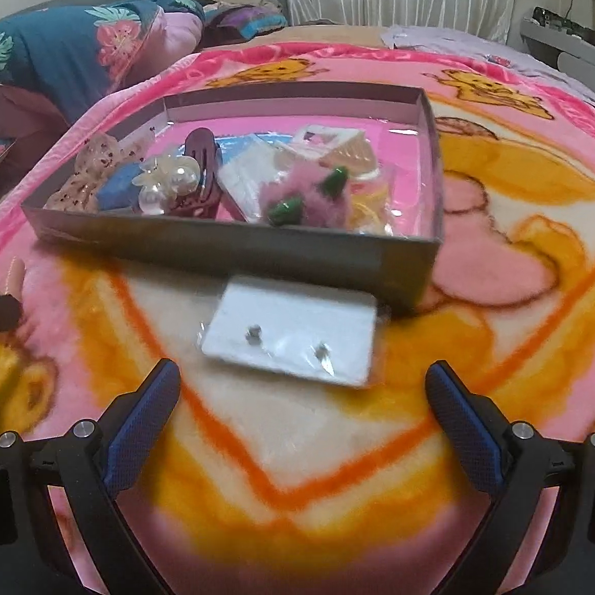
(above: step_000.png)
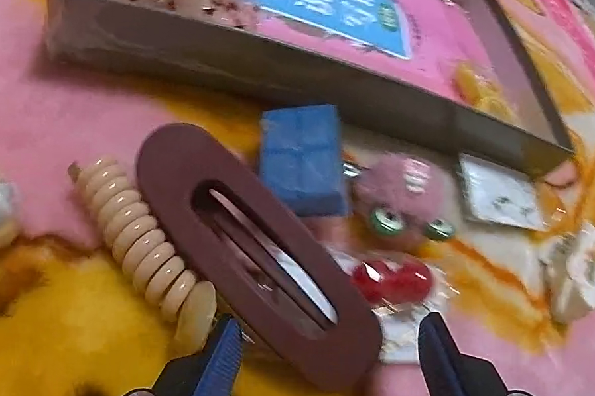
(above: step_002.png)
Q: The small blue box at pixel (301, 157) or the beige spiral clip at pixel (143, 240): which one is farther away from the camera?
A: small blue box
